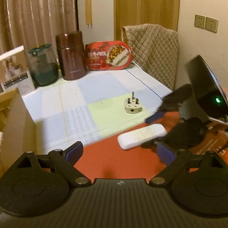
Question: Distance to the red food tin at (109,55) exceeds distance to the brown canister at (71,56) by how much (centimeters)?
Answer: 7.7 centimeters

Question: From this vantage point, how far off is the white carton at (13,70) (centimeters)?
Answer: 36.0 centimeters

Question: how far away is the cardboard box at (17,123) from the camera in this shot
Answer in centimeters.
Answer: 20.3 centimeters

